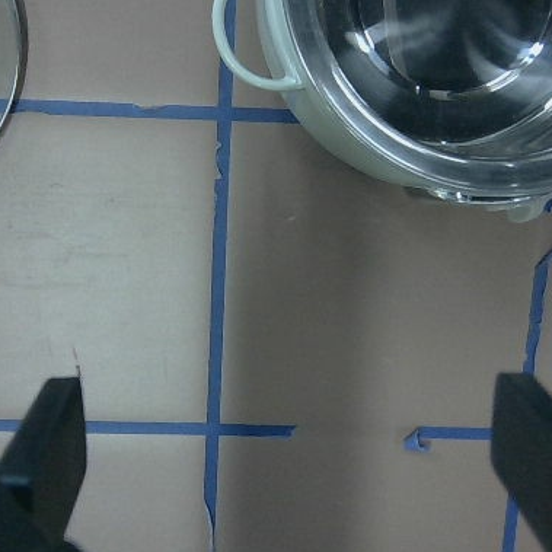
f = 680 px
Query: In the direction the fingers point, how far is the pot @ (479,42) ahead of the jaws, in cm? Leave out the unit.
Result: 29.9
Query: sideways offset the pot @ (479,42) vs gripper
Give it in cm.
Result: 13.4 to the right
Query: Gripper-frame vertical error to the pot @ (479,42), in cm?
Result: 9.7 up
